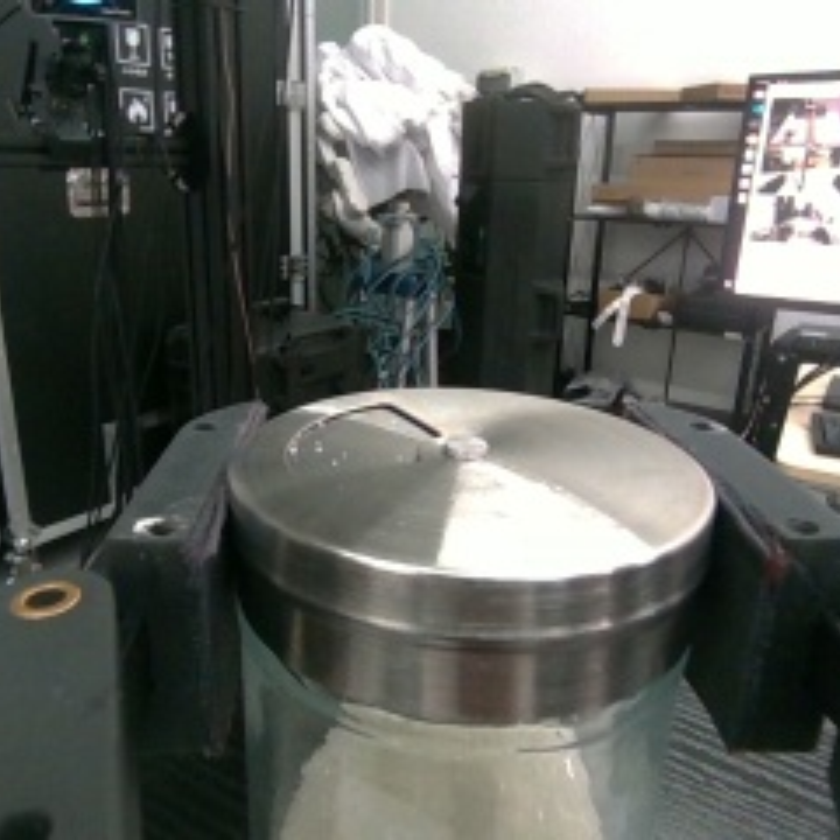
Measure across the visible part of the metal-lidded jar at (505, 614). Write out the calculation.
True size ~ 4.3 cm
Opposite edges: (243, 614), (684, 614)
Apparent size = 684 - 243 = 441 px
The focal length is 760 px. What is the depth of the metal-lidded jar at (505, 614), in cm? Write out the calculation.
Depth = focal length * true size / apparent size = 760 * 4.3 / 441 = 7.4 cm
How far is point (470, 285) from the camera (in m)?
2.26
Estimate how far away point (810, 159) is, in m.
1.16
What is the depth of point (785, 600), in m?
0.07
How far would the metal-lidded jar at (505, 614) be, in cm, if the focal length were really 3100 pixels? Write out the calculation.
Depth = focal length * true size / apparent size = 3100 * 4.3 / 441 = 30.2 cm
